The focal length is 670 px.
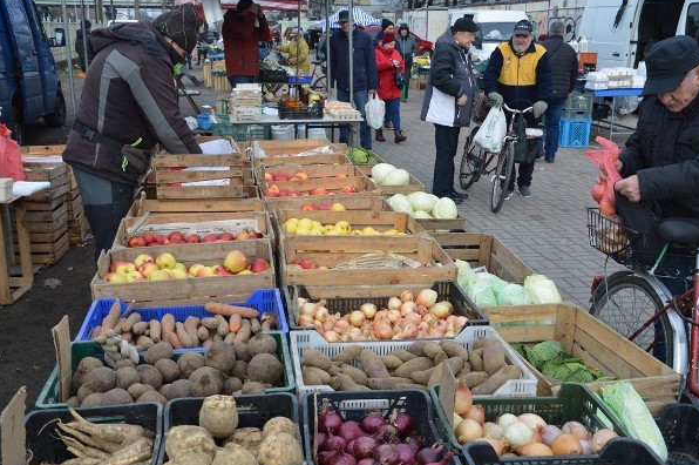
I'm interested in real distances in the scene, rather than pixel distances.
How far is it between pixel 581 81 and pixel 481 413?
11.4 m

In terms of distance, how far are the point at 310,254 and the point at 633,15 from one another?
1302 cm

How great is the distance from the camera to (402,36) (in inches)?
711

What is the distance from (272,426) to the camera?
7.90 feet

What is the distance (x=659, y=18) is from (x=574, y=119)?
4.72 m

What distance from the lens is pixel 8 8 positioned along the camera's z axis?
961cm

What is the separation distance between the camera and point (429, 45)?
26161 mm

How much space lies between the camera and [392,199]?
622 cm

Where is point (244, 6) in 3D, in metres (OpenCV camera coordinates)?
(-1.72, -3.70, 11.01)

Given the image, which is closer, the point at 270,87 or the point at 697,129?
the point at 697,129

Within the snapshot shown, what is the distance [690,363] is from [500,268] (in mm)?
1848

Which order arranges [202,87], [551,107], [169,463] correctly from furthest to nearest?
[202,87]
[551,107]
[169,463]

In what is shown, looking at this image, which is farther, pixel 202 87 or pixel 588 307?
pixel 202 87

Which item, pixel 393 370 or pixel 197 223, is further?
pixel 197 223

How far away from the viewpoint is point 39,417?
8.14 ft

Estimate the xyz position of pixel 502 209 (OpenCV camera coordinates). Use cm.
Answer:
(199, -30, 868)

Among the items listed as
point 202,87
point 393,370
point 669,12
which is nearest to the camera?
point 393,370

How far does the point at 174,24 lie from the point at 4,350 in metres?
2.63

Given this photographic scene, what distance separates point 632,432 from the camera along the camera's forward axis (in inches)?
104

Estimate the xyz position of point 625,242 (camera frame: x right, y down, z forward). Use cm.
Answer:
(148, 5, 359)

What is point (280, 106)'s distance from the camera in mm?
9482

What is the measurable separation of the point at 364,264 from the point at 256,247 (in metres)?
0.77

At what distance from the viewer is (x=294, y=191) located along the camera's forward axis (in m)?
6.32
